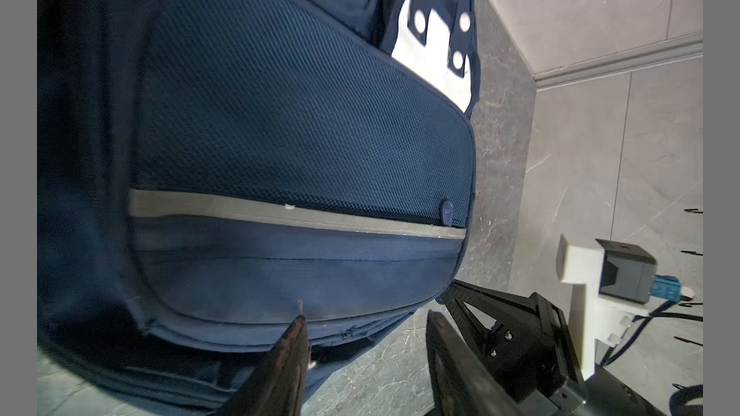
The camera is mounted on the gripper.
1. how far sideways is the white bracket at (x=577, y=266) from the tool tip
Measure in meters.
0.147 right
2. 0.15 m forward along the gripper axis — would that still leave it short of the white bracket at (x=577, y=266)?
No
